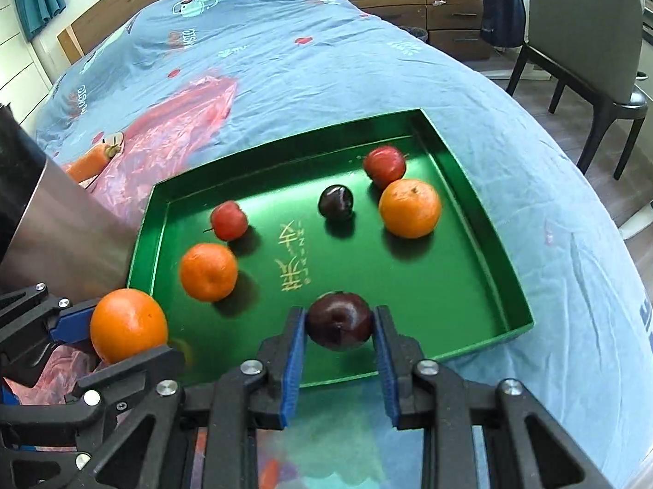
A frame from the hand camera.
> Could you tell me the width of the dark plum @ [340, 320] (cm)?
about 2.6 cm
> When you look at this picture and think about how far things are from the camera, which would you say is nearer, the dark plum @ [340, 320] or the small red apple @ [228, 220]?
the dark plum
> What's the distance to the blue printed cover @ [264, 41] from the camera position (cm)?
about 55.2 cm
